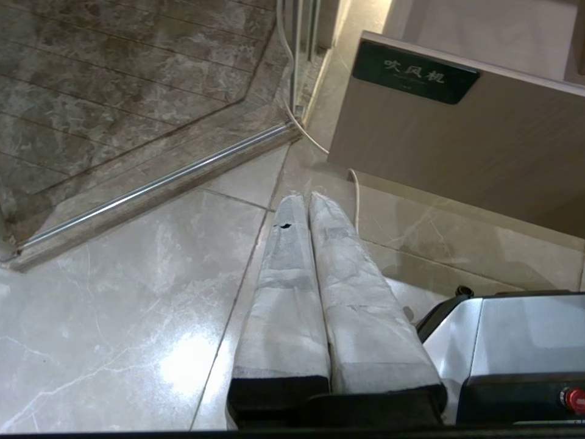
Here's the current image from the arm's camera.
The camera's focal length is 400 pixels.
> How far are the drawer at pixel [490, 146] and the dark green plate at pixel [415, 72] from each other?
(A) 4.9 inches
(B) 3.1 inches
(A) 4.9 inches
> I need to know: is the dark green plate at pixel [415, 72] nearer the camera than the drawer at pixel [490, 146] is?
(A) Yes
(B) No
(A) Yes
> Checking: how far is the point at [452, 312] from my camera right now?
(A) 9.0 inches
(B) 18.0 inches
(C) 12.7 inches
(B) 18.0 inches
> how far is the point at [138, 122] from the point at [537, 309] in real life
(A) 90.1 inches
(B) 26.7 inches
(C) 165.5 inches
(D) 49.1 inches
(B) 26.7 inches
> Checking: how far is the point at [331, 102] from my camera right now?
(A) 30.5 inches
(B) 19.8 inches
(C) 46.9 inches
(A) 30.5 inches
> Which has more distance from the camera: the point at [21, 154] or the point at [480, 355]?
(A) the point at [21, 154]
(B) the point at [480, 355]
(A) the point at [21, 154]
